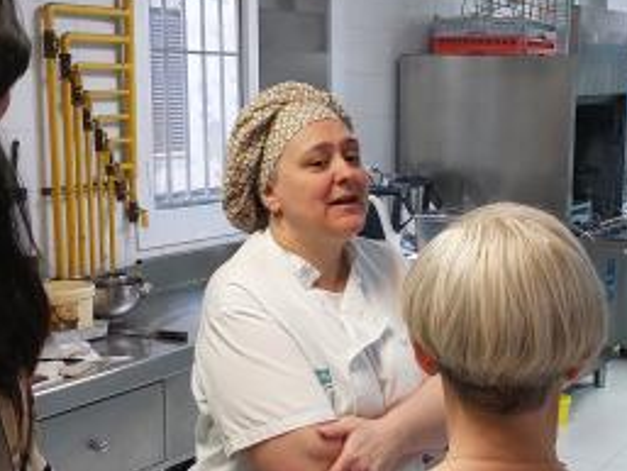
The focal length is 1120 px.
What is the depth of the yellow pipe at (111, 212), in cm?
353.7
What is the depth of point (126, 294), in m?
3.256
